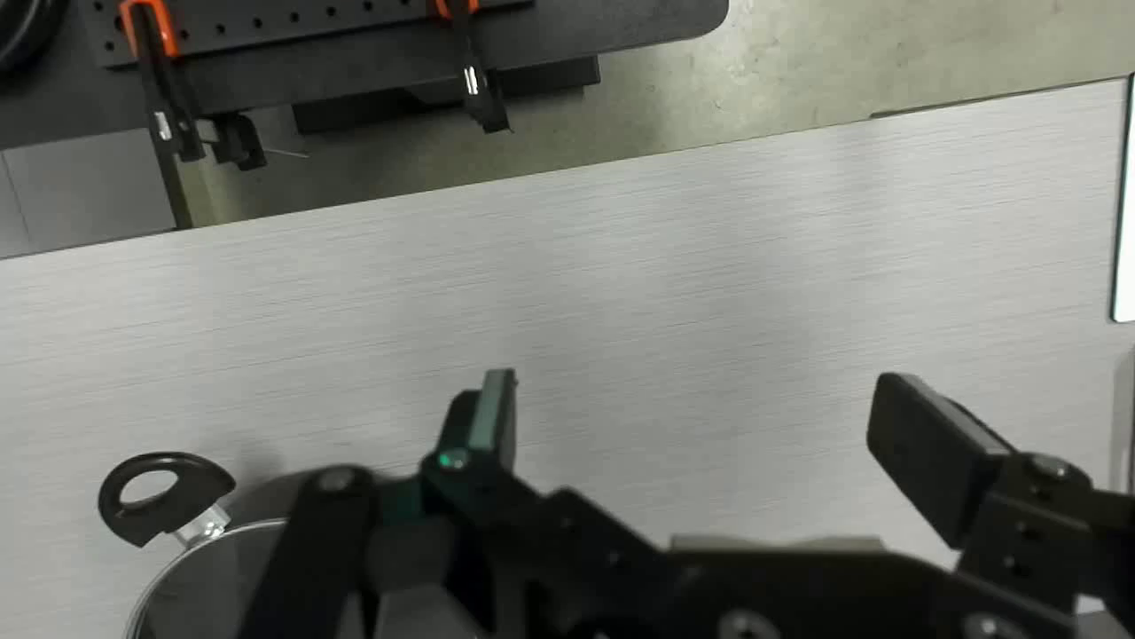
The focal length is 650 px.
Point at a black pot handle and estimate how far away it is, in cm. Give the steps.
Location: (191, 500)
Opposite edges: (107, 525), (207, 459)
Apparent span = √((207 - 107)² + (525 - 459)²) = 120 px
Actual span ≈ 8.0 cm
Distance from the camera = focal length × actual span / apparent span = 650 × 8.0 / 120 = 43.3 cm
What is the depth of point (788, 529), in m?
0.59
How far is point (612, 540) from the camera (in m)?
0.09
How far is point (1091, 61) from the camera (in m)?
1.35
